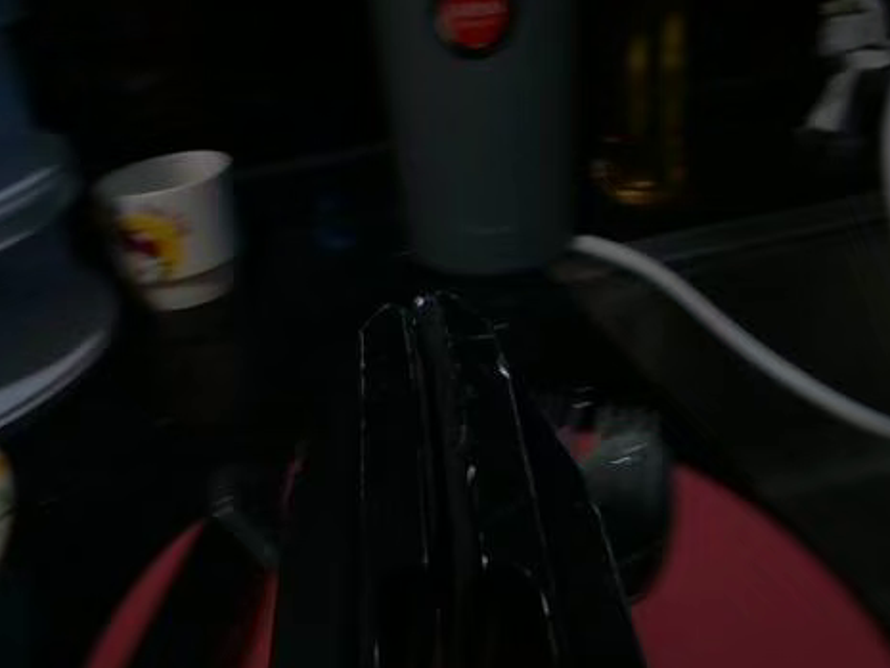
If the wrist turned the camera toward the white cup, would it be turning right or left?
left
Turning the camera which way, left or right, would succeed in moving the white cup toward the centre of the frame?
left
